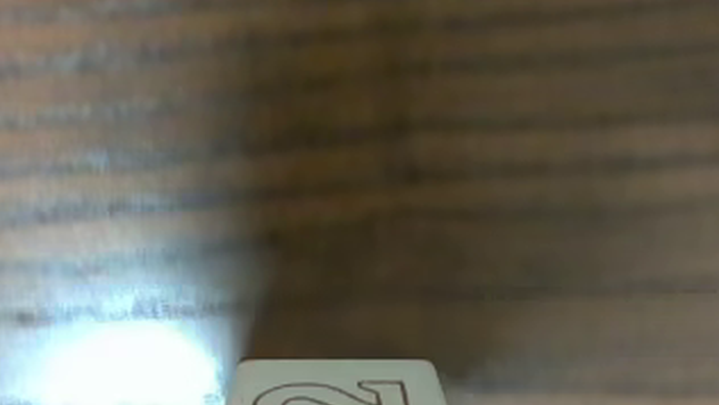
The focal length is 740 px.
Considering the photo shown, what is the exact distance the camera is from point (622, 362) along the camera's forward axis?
4.34 inches

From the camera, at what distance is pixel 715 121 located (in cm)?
10.3

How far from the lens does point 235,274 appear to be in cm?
10.5

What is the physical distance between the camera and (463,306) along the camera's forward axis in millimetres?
107

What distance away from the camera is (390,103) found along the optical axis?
101mm

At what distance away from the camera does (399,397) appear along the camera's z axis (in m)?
0.096

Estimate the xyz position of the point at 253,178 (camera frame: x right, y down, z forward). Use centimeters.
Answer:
(-1.5, -0.3, 10.2)

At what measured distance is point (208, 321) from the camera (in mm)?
107

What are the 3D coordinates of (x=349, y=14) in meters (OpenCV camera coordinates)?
(-0.002, -0.024, 0.098)

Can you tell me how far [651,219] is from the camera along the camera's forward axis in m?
0.106

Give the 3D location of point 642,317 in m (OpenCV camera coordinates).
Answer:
(0.041, 0.017, 0.109)

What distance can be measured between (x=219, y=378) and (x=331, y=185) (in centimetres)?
3.4

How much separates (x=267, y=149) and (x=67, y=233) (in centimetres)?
3.1

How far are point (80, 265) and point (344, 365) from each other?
4.1 cm

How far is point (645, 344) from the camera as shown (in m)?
0.110

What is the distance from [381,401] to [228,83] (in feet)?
0.153

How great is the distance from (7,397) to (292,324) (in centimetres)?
4.5
